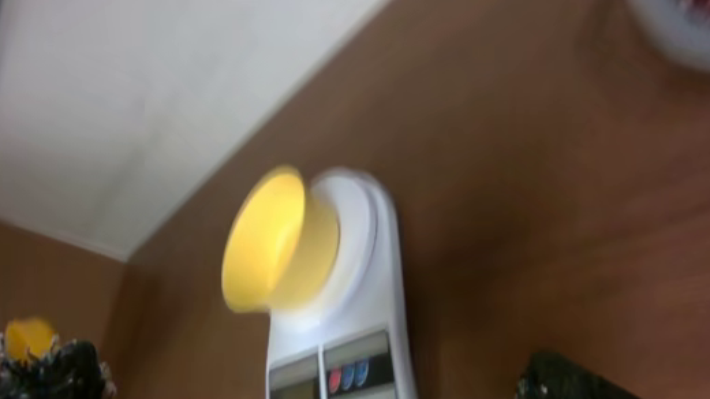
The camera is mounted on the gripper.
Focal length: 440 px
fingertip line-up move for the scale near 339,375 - Right: 16 mm and down: 173 mm
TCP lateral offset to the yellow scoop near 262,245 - Left: 51 mm
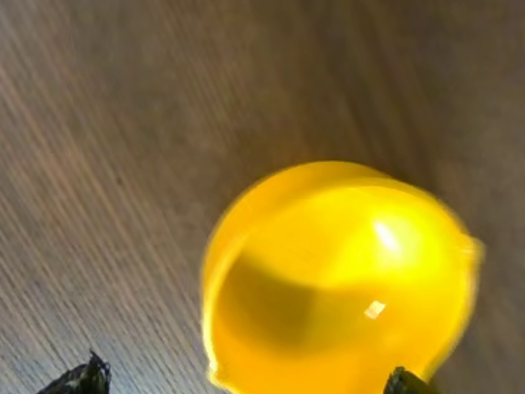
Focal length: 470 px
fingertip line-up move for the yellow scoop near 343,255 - Right: 26 mm and up: 7 mm
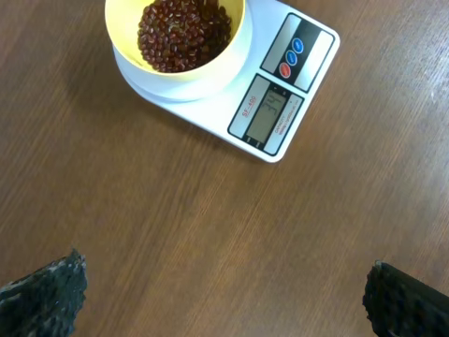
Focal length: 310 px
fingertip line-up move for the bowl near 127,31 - Left: 96 mm and up: 63 mm
